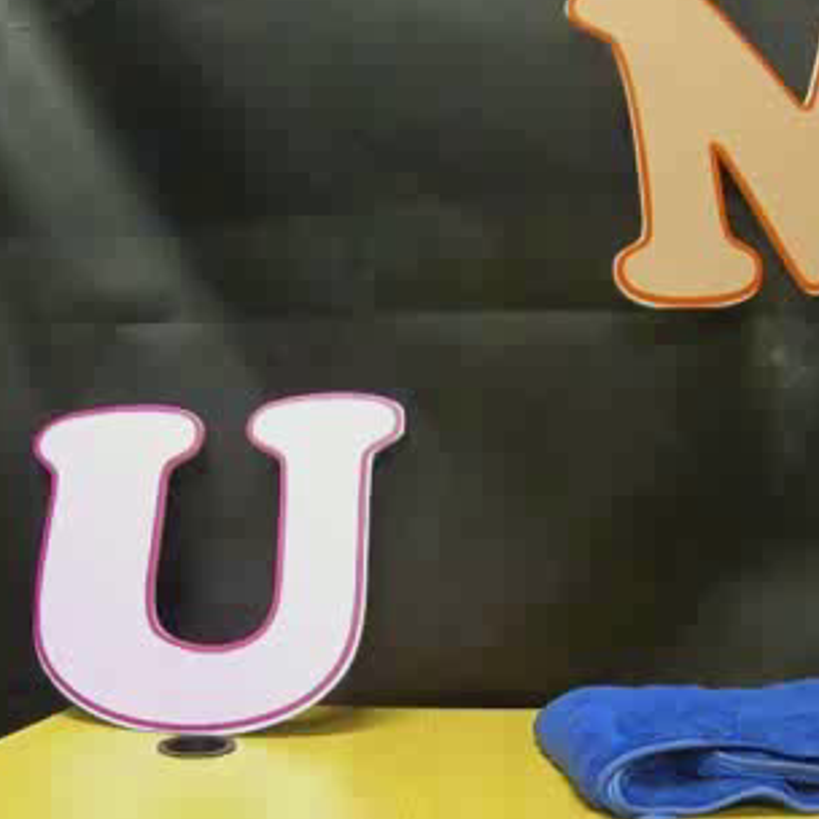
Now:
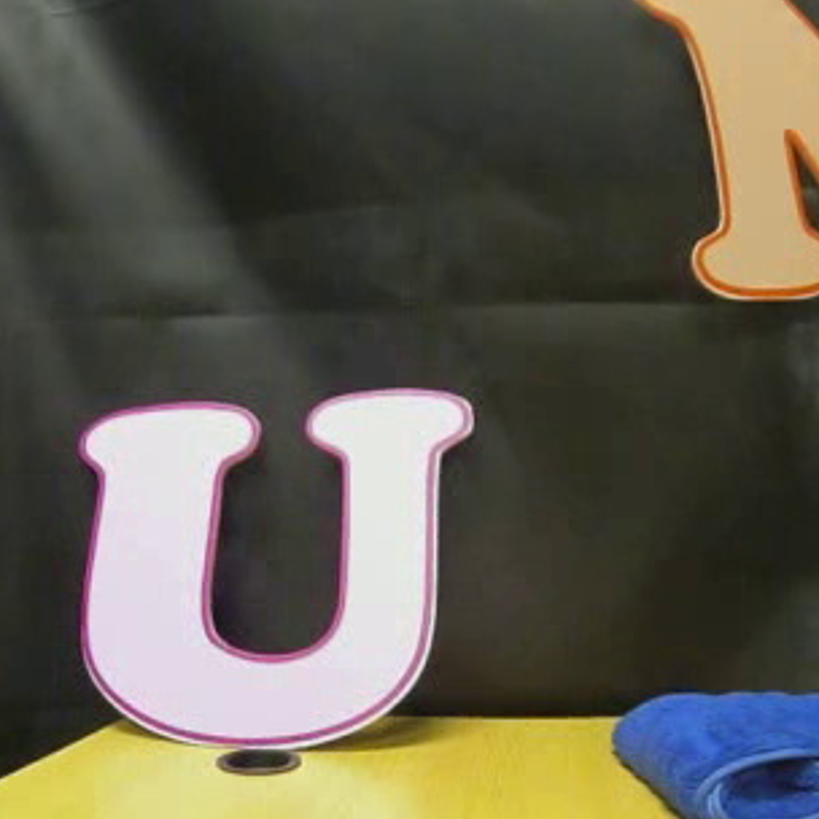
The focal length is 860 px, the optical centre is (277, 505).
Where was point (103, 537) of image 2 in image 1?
[55, 533]
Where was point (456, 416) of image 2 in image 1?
[389, 419]
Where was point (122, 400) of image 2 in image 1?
[74, 402]
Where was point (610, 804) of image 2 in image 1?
[523, 790]
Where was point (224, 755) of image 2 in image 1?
[164, 740]
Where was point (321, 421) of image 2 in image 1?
[262, 424]
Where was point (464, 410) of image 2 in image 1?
[397, 414]
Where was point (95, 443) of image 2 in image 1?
[48, 443]
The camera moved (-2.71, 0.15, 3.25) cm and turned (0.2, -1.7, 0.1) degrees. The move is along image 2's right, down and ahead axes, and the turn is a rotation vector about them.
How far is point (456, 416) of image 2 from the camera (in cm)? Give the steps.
Match in image 1: (389, 419)
Lens distortion: too large to triangulate
Estimated depth ≈ 63.4 cm
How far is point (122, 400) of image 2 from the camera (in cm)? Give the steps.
Match in image 1: (74, 402)
Lens distortion: too large to triangulate
Estimated depth ≈ 73.6 cm
